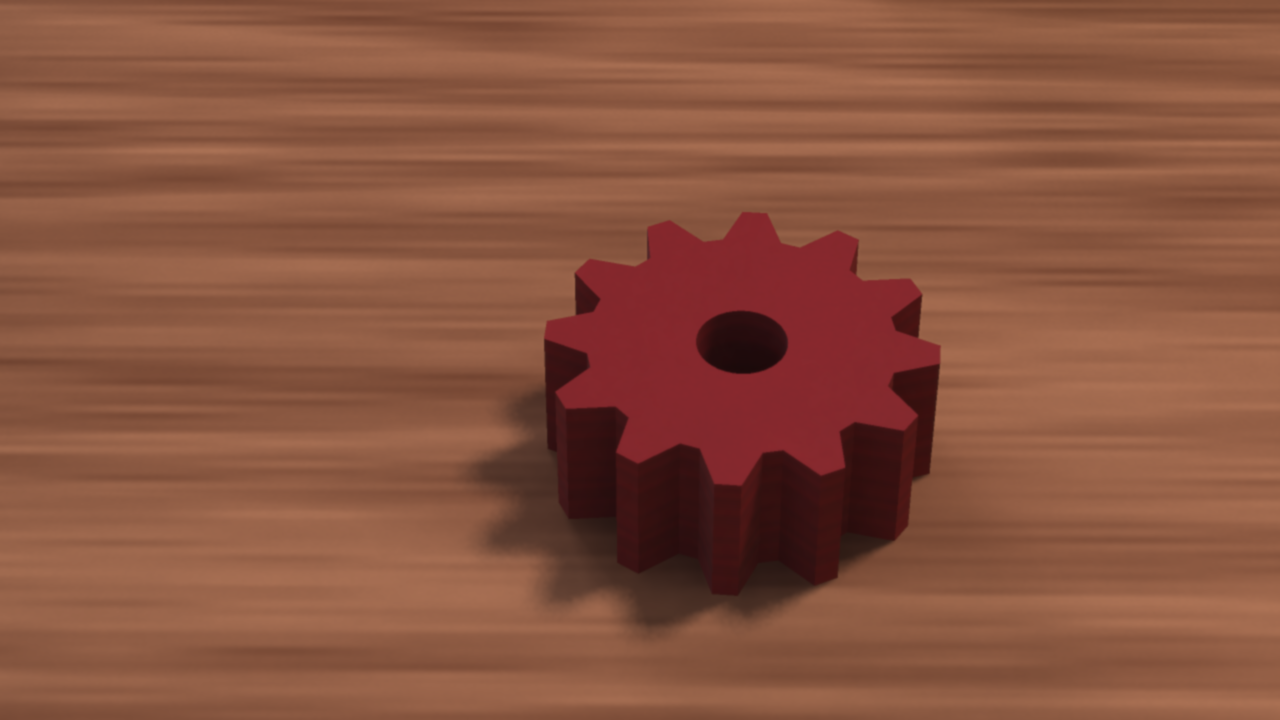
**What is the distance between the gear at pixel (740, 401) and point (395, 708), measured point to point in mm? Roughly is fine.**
Around 61 mm

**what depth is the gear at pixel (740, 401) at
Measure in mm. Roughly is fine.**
Around 397 mm

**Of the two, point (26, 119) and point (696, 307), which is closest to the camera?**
Point (696, 307)

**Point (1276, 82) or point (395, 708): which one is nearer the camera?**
Point (395, 708)

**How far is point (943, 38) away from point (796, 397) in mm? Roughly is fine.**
Around 113 mm

